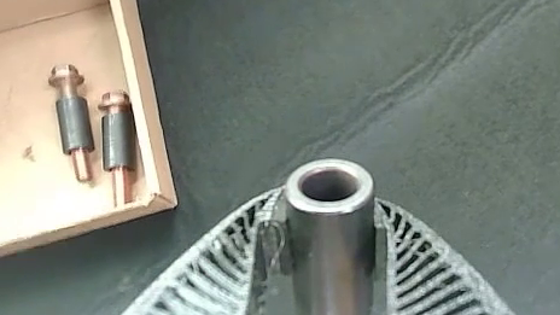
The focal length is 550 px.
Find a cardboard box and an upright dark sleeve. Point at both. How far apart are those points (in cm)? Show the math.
Cardboard box: at (6, 193), depth ≈ 33.4 cm
Upright dark sleeve: at (332, 266), depth ≈ 11.9 cm
Offset across the image ≈ 20.1 cm
Depth offset = 33.4 - 11.9 = 21.5 cm
Total distance = sqrt(offset across the image^2 + depth offset^2) = sqrt(20.1^2 + 21.5^2) = 29.4 cm
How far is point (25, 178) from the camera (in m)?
0.337
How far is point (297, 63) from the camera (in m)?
0.365
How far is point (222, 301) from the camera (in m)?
0.093
